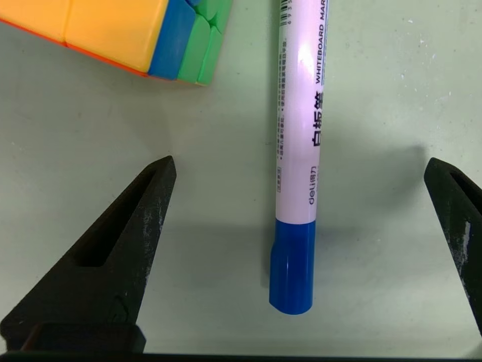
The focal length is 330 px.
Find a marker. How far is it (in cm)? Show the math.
Position in the image: (298, 151)
Endpoints: (277, 156), (319, 157)
Span in pixels = sqrt((319 - 277)^2 + (157 - 156)^2) = 42 px
Actual span: about 1.5 cm
Depth = focal length * actual span / span in pixels = 330 * 1.5 / 42 = 11.8 cm
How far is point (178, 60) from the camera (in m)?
0.080
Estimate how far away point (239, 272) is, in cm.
14.1
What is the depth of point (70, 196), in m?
0.132
